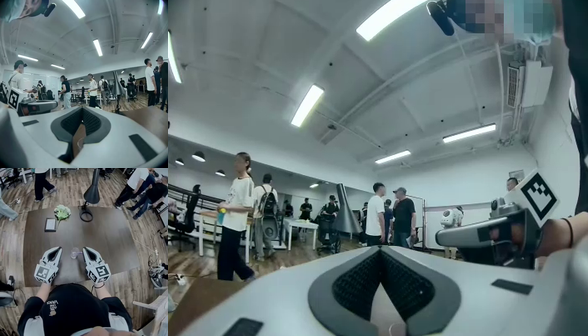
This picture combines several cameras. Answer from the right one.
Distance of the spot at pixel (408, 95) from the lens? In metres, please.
2.519 metres
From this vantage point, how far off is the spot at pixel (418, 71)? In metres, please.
2.040 metres
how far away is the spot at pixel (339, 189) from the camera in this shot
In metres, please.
0.675 metres
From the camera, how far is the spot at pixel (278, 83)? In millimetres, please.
2177 millimetres
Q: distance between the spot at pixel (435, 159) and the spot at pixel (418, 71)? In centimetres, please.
290.8 centimetres
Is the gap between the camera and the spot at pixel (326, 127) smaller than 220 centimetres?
no
